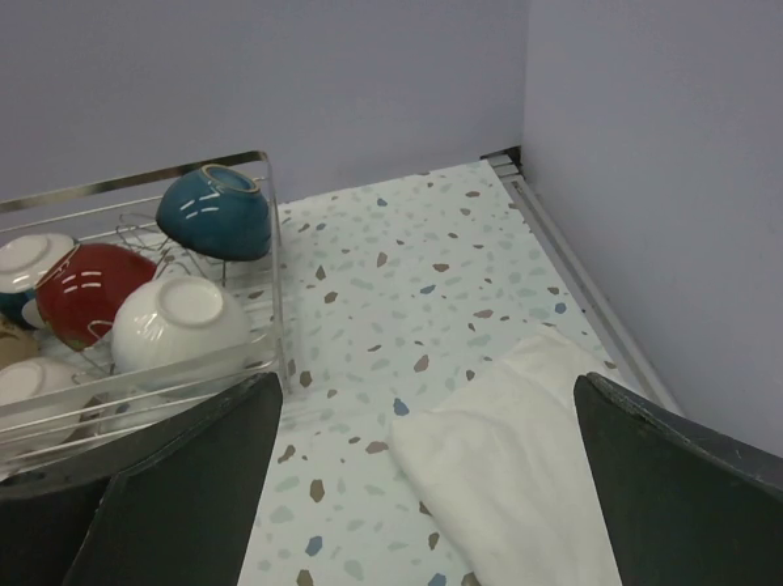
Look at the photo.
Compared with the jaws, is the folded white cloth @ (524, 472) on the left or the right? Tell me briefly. Should be right.
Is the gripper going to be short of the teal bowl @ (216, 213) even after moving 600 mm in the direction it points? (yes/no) No
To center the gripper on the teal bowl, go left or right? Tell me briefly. Left, no doubt.
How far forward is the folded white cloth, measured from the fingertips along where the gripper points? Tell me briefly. Roughly 85 mm.
